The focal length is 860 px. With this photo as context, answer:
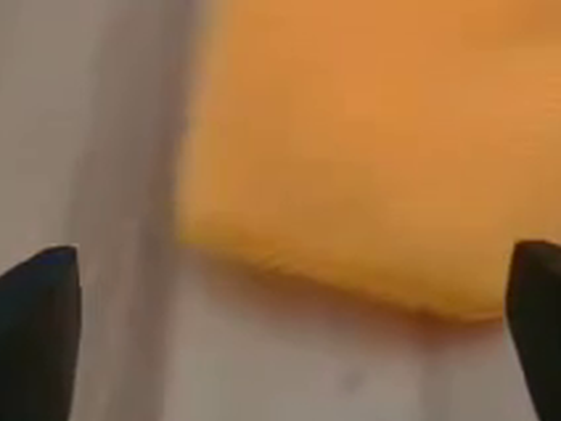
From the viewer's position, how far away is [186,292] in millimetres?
162

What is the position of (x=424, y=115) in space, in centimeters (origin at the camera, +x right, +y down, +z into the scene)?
(2.5, -1.7, 15.0)

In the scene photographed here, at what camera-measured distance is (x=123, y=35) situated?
0.648 ft

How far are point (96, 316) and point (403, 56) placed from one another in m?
0.073

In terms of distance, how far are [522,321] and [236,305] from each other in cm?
6.6

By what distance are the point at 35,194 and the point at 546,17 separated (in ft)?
0.338

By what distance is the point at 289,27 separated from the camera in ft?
0.487

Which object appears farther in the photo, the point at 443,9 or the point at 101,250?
the point at 101,250

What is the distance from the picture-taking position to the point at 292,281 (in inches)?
6.46

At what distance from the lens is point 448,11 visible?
0.480 feet

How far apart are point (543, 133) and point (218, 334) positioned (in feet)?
0.221

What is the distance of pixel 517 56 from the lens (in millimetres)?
148

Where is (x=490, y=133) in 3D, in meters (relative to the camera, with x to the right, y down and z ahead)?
(0.036, -0.014, 0.150)

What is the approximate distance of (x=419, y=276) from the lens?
0.509 feet

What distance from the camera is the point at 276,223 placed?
155 millimetres

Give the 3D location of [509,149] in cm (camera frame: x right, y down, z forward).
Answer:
(3.9, -1.1, 15.1)

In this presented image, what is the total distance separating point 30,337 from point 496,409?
93 mm

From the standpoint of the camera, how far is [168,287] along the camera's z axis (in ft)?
0.533

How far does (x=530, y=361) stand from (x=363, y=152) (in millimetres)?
56
